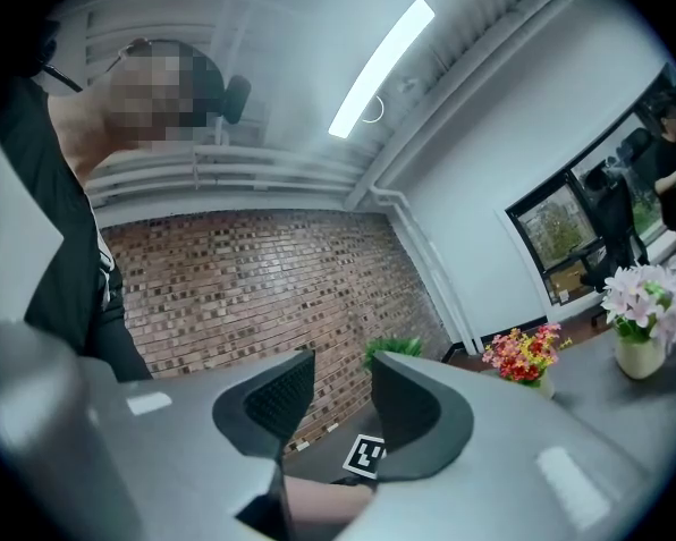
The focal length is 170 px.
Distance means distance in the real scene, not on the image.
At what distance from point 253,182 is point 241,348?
145.4cm

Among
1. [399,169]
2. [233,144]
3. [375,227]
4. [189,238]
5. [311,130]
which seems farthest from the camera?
[375,227]

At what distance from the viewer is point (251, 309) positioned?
3.947ft

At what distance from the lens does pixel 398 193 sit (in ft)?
6.959

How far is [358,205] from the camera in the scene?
7.564 ft

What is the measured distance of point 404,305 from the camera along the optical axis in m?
1.978

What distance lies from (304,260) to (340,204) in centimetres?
110.3

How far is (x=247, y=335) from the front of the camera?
111.1cm

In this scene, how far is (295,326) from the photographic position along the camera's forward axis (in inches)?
51.38

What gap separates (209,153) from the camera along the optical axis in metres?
1.014

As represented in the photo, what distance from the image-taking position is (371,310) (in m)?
1.721

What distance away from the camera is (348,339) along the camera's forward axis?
1.457m

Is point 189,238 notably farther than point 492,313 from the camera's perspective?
No

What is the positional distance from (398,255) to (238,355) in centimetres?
218.9

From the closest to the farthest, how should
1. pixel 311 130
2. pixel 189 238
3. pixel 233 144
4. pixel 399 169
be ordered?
pixel 189 238, pixel 233 144, pixel 311 130, pixel 399 169

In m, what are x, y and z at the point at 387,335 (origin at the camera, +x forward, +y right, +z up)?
(1.669, 0.505, -0.672)

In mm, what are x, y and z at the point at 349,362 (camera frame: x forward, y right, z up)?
(1362, 96, -786)

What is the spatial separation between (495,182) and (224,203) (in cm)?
291.4

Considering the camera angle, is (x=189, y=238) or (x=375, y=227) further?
(x=375, y=227)

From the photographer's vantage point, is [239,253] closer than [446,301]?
Yes

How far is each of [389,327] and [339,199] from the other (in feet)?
5.928

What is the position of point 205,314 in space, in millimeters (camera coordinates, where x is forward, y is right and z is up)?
(1027, -928, -312)

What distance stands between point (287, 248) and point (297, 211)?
21.26 inches
